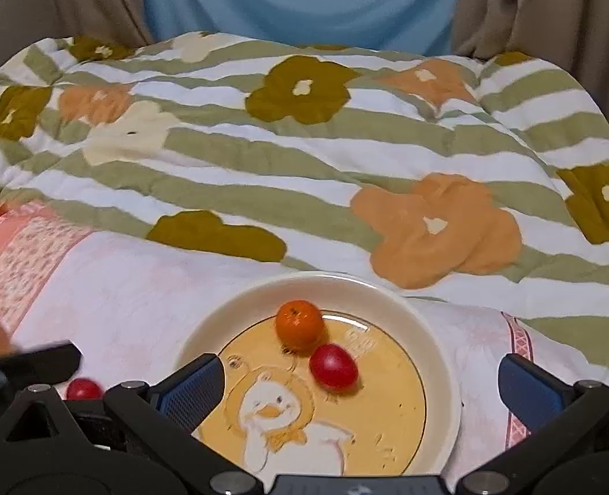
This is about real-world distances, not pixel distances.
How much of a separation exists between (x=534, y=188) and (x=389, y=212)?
26.8 centimetres

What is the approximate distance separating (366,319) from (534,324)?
33.7cm

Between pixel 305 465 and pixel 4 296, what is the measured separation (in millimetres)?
377

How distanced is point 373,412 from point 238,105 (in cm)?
84.6

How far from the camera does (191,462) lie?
64 millimetres

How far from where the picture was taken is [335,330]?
0.34 meters

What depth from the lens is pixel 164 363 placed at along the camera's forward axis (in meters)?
0.33

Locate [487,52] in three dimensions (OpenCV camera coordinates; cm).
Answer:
(50.5, -56.4, 105.4)

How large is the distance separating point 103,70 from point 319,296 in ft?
4.11

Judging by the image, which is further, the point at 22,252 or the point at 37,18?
the point at 37,18

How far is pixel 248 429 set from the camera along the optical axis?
0.936ft

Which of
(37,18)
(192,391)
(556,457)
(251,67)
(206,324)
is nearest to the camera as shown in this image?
(556,457)

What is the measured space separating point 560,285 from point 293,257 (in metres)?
0.41

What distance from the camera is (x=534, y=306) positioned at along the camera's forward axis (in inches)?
21.59

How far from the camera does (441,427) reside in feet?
0.83

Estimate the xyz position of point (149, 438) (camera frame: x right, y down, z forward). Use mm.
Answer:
(-30, 35, 71)

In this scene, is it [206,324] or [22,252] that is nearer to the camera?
[206,324]

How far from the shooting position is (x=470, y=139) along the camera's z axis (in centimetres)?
76.8

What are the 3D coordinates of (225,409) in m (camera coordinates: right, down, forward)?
(-0.060, 0.117, 0.297)

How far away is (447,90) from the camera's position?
0.98m

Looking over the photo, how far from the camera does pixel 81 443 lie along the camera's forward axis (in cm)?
6.3

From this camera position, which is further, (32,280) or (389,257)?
(389,257)

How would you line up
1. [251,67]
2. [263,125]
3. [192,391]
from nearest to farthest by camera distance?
1. [192,391]
2. [263,125]
3. [251,67]
